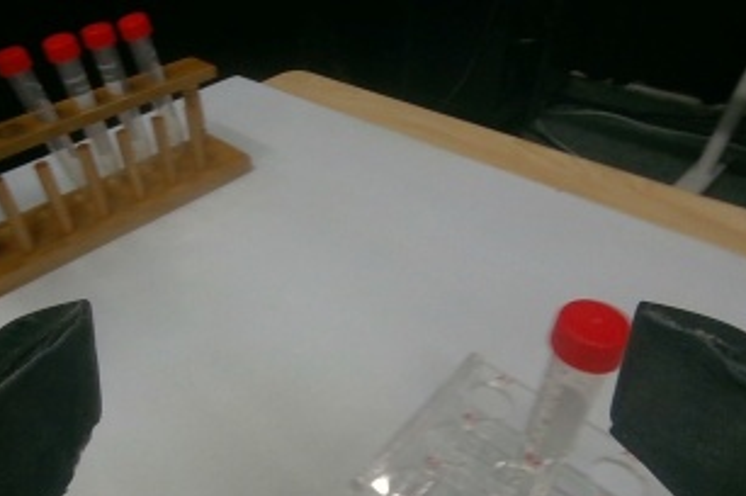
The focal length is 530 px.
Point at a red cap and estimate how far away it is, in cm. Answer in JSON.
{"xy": [591, 324], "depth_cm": 14.9}
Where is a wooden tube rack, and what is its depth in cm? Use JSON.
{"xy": [6, 254], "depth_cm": 37.6}
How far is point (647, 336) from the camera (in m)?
0.078
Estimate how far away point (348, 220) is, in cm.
40.7
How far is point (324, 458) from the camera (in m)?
0.262
